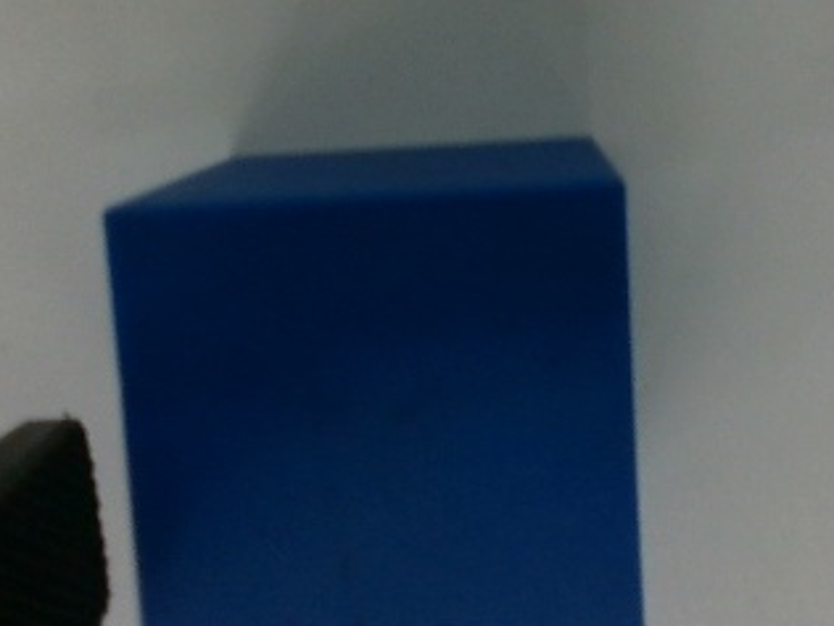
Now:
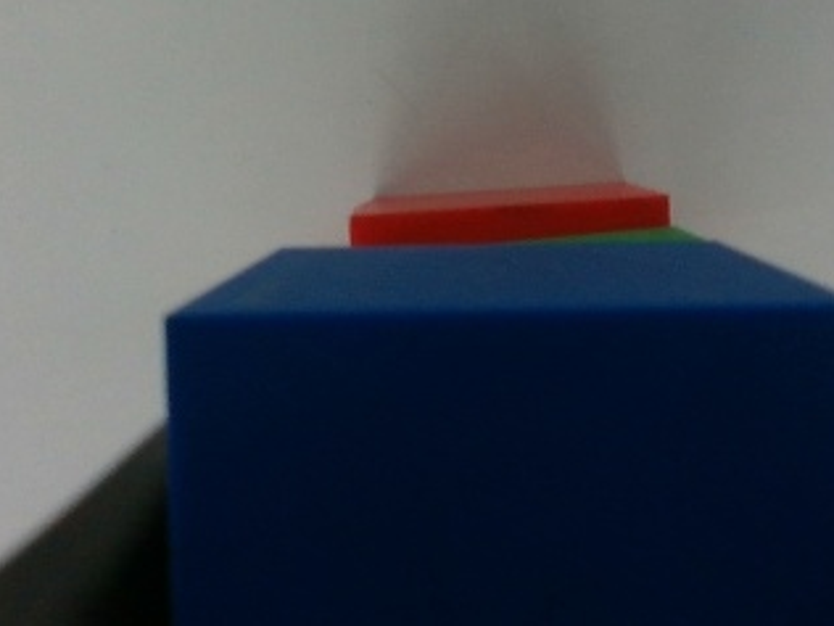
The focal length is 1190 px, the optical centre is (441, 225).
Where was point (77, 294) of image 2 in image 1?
out of view
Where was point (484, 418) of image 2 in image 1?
moved
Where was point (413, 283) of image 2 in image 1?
moved
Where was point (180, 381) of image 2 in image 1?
on the gripper
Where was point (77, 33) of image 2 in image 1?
out of view
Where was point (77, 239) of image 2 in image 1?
out of view
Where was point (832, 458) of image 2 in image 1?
on the gripper
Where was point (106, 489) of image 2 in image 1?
on the gripper
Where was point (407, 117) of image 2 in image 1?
out of view
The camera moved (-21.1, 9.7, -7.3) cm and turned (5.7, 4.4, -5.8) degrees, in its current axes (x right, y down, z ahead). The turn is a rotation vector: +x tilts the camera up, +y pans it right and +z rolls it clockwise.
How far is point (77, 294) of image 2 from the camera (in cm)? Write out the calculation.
Same point in image 1: out of view, so can't triangulate
Depth by eye ≈ 21.7 cm
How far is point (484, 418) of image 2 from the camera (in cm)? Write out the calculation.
Same point in image 1: it moved, so can't triangulate
Depth by eye ≈ 11.0 cm
